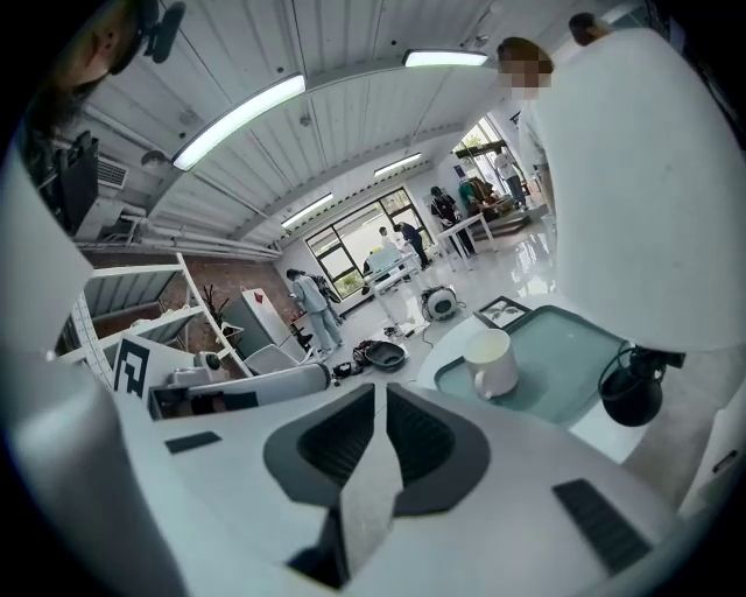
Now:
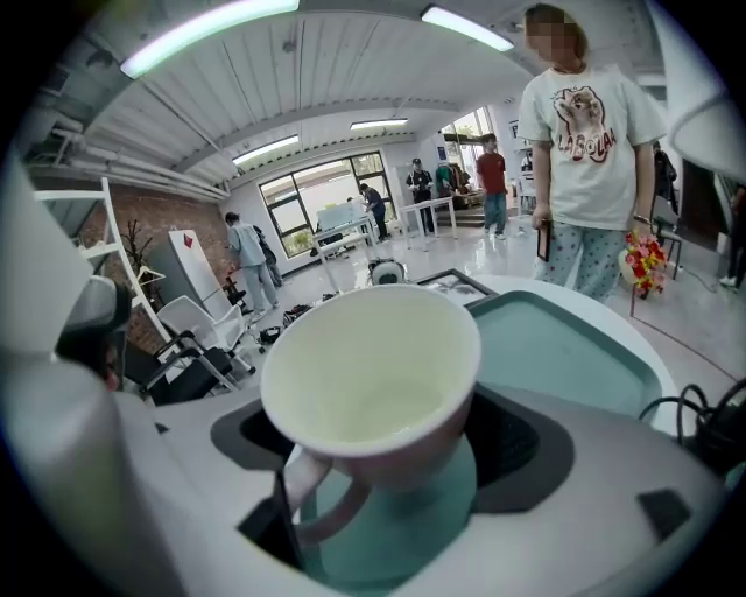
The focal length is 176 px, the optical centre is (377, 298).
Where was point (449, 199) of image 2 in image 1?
[479, 216]
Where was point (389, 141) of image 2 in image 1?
[409, 175]
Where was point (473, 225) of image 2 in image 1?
[509, 233]
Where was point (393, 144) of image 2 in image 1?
[413, 176]
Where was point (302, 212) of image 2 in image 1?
[347, 257]
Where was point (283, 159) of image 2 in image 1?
[322, 214]
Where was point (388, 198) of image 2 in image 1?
[422, 227]
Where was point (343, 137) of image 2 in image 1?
[368, 183]
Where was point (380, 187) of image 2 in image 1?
[412, 218]
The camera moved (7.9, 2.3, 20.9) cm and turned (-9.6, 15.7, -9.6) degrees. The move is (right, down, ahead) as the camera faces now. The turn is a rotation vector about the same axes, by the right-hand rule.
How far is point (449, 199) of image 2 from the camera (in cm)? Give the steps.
In image 1: (479, 216)
Lens distortion: too large to triangulate
Estimated depth: about 264.9 cm
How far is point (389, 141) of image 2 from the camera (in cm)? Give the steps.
In image 1: (409, 175)
Lens distortion: too large to triangulate
Estimated depth: about 394.4 cm
